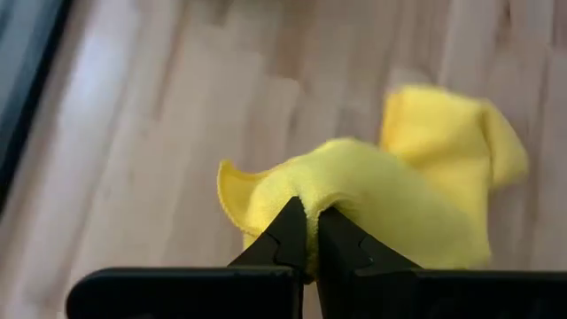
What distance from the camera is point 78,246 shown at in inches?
11.35

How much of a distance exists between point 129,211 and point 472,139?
31.0 cm

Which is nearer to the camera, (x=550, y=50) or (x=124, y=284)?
(x=124, y=284)

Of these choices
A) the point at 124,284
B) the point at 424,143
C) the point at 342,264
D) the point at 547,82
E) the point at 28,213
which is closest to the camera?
the point at 124,284

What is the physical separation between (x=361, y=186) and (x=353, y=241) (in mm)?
45

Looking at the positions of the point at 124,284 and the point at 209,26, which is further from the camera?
the point at 209,26

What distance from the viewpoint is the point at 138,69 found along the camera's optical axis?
1.007 ft

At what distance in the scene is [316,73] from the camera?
286 mm

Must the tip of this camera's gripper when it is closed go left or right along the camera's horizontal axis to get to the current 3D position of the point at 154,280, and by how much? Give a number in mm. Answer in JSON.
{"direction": "left", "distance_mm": 26}

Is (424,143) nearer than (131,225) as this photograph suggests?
Yes

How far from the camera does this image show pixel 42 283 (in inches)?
11.33

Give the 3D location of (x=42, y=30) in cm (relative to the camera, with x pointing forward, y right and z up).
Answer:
(31.3, -26.7, 14.5)

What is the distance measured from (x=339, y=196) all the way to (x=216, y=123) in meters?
0.213

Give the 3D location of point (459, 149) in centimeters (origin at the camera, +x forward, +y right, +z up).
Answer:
(20.3, 12.4, 0.9)

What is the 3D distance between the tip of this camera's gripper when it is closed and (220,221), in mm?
188

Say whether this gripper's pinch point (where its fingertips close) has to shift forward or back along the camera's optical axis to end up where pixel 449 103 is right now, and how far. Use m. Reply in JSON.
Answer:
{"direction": "forward", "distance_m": 0.106}

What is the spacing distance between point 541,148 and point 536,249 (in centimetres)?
8.9

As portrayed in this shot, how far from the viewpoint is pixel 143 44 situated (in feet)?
1.018

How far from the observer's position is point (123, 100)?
0.304 metres

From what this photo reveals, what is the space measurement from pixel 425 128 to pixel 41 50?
0.397 metres

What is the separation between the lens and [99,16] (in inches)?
12.62

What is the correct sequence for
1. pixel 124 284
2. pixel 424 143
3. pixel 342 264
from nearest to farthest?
pixel 124 284, pixel 342 264, pixel 424 143

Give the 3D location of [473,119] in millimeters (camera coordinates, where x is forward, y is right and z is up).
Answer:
(203, 134, 31)

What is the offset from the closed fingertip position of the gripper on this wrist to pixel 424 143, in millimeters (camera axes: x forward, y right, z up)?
(97, 90, 32)

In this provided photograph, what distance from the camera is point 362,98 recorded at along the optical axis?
27.8cm

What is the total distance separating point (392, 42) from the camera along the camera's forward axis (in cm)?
28.2

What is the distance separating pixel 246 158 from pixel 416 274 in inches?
9.97
